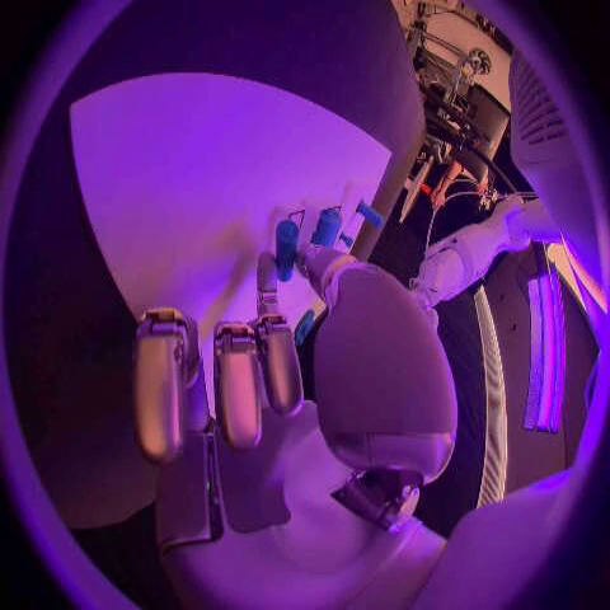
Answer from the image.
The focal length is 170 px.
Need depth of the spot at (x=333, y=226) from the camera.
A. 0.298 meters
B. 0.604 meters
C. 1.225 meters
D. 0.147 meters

D. 0.147 meters

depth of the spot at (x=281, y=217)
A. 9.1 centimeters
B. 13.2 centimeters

B. 13.2 centimeters

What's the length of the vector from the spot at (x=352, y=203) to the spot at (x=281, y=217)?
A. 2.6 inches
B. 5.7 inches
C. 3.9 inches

B. 5.7 inches

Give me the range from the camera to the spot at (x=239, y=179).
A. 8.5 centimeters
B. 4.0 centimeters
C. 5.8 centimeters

A. 8.5 centimeters

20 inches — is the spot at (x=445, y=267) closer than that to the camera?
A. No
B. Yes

B. Yes

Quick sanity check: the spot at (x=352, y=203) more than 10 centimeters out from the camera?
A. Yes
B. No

A. Yes

